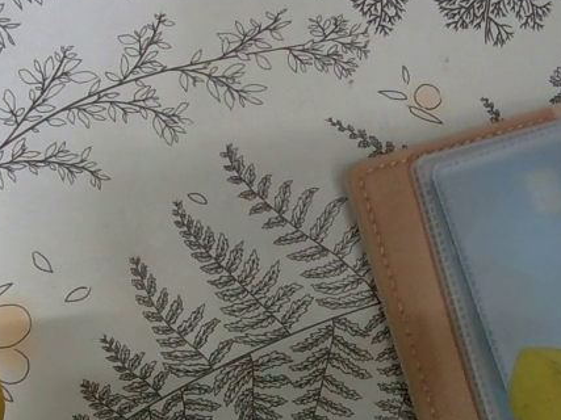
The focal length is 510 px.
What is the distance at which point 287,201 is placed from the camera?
13.5cm

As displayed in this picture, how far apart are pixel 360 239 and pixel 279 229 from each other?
0.86 inches

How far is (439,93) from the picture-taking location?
142 millimetres

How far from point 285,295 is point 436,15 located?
0.088 metres

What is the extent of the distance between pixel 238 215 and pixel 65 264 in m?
0.046

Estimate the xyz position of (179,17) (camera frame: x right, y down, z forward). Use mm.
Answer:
(-27, -52, 135)

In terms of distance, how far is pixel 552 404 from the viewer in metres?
0.086

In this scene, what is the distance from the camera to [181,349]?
13.0 cm

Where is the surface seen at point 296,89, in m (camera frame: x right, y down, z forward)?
(0.004, -0.032, 0.137)

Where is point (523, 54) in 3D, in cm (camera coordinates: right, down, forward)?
(6.8, -4.4, 14.5)

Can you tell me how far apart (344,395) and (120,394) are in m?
0.057

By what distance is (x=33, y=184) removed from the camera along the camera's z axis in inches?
5.04

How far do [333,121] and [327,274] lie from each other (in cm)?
4.1

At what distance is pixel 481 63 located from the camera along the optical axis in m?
0.144

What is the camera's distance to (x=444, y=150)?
5.55 inches

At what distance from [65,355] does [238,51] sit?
3.58 inches

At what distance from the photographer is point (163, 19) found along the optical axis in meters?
0.134

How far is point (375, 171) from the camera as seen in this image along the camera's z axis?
5.44 inches
